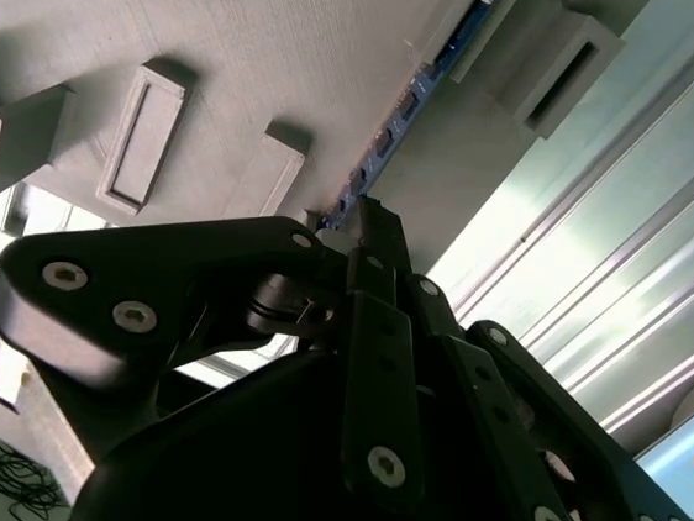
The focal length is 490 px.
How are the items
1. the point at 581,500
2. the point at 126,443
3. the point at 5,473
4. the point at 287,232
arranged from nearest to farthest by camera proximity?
1. the point at 126,443
2. the point at 581,500
3. the point at 287,232
4. the point at 5,473

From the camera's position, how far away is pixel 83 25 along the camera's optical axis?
167 millimetres

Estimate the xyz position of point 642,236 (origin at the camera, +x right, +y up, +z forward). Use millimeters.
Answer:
(128, 10, 213)

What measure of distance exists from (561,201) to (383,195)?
7.5 centimetres

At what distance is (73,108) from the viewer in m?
0.183

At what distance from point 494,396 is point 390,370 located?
2.0 cm

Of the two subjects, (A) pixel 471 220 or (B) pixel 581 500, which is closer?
(B) pixel 581 500

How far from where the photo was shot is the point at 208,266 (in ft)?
0.302

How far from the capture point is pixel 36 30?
16.9 cm

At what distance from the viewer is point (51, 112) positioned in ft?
0.575

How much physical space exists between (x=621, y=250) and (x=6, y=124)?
241 millimetres

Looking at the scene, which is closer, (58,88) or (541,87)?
(541,87)

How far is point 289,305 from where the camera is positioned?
0.111 metres

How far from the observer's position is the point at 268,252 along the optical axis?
0.342ft

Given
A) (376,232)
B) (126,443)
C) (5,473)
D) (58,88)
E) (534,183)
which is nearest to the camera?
(126,443)

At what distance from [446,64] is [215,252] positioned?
9.7cm

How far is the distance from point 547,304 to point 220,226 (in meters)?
0.180

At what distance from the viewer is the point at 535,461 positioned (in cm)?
7.7

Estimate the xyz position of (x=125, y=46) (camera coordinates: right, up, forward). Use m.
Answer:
(-0.079, 0.076, 0.171)

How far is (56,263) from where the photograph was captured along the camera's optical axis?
0.245 feet

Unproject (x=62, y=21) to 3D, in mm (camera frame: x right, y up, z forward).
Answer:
(-99, 83, 167)

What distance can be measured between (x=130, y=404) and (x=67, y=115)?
15.7cm

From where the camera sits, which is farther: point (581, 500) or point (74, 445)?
point (581, 500)
